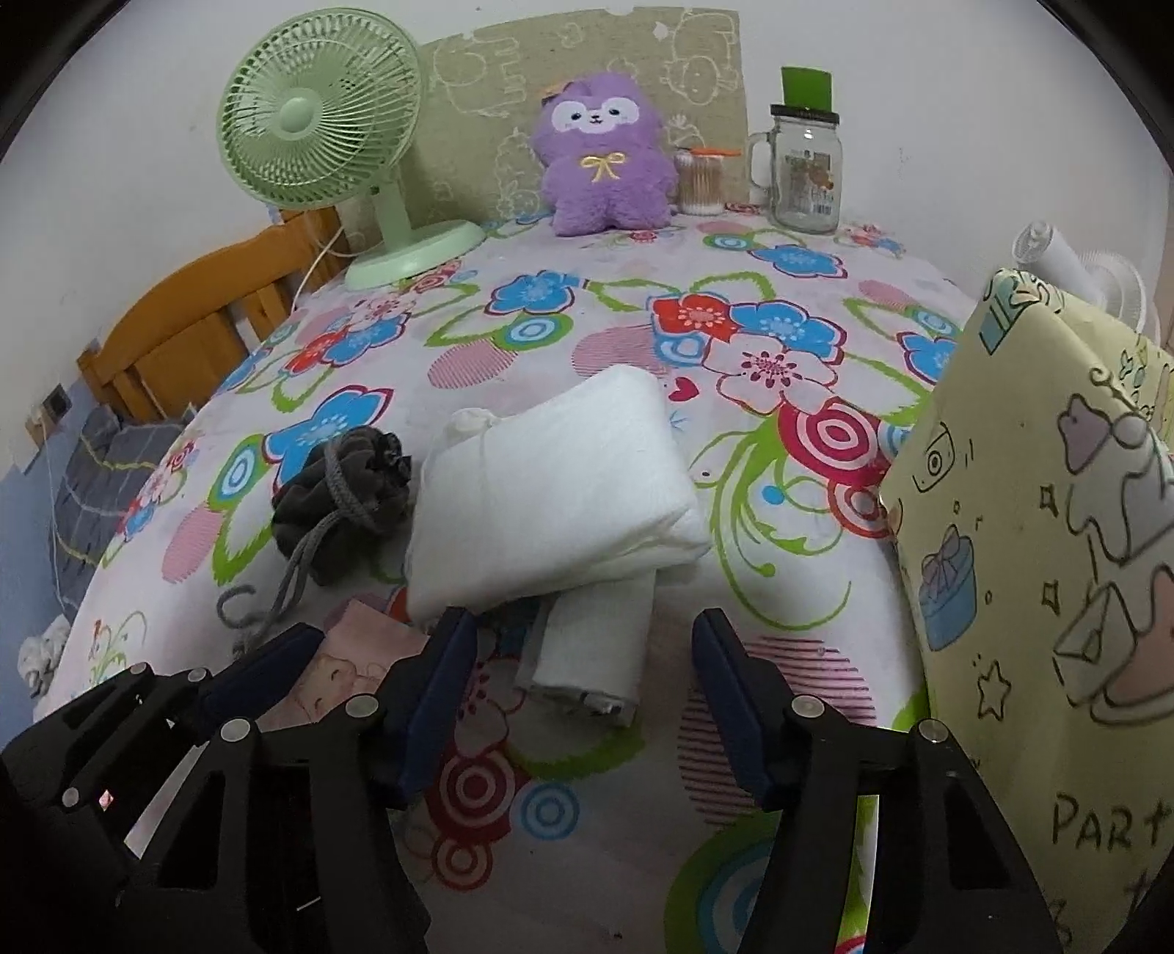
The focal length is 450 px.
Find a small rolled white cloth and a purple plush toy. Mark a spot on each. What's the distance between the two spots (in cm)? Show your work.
Small rolled white cloth: at (598, 645), depth ≈ 10.8 cm
Purple plush toy: at (602, 165), depth ≈ 34.7 cm
Gap in the image plane ≈ 36.0 cm
Depth gap = 34.7 - 10.8 = 23.9 cm
Straight-line distance = √(gap in the image plane² + depth gap²) = √(36.0² + 23.9²) = 43.2 cm
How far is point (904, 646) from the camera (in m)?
0.107
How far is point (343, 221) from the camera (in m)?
0.488
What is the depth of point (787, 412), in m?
0.181
